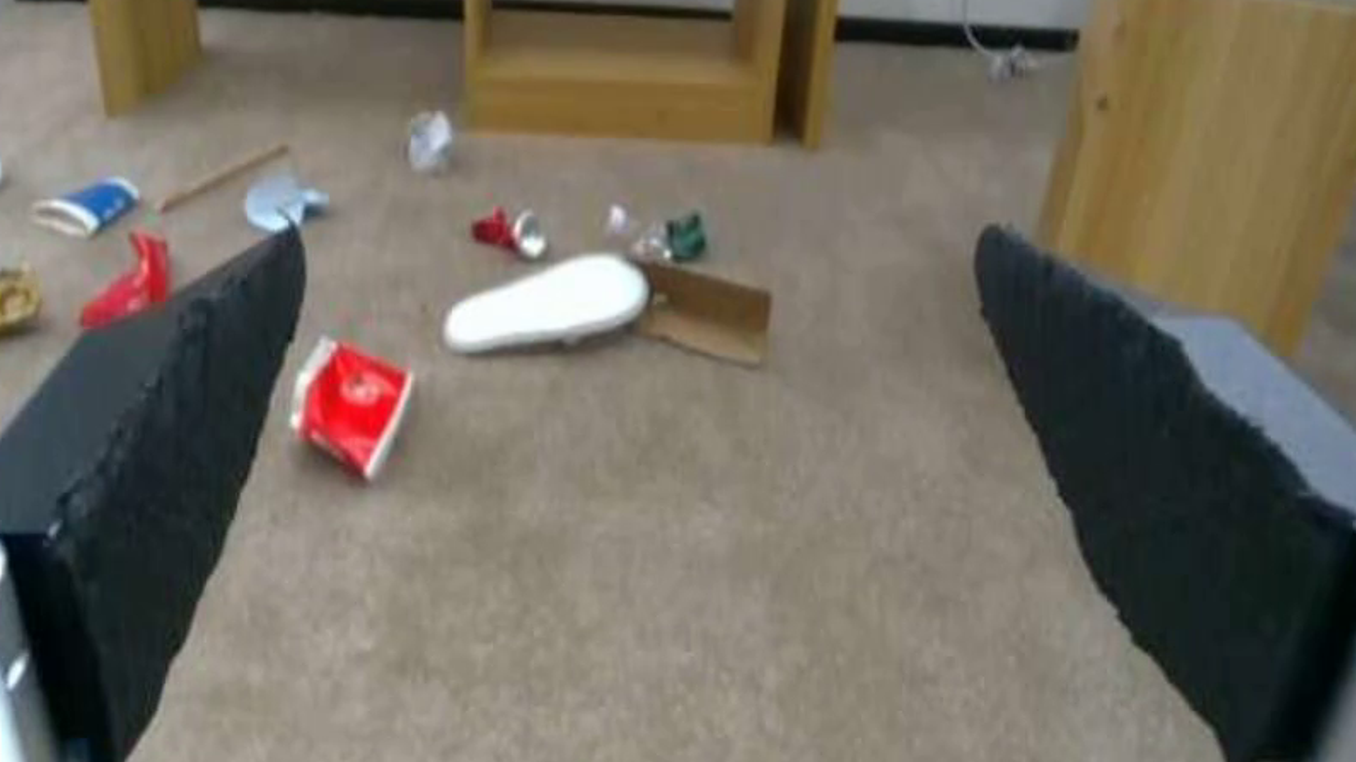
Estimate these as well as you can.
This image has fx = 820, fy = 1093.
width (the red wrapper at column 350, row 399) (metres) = 0.11
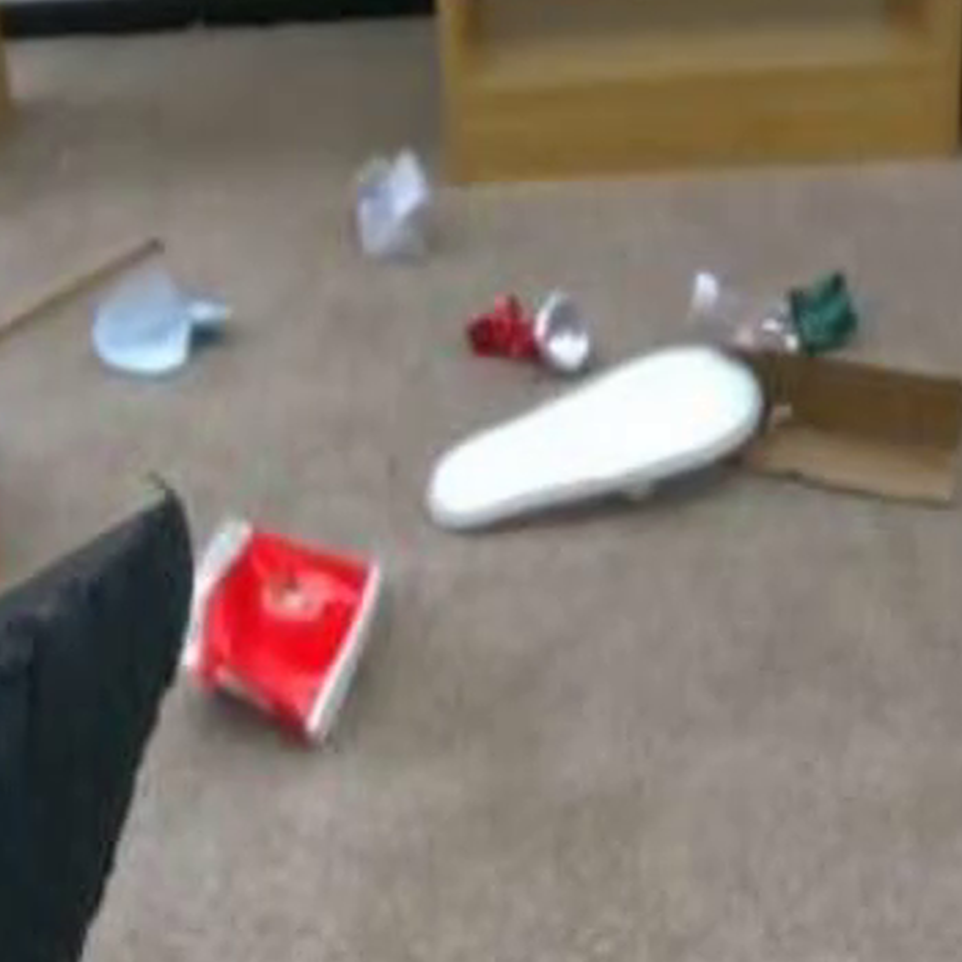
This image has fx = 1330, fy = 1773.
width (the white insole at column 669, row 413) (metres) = 0.08
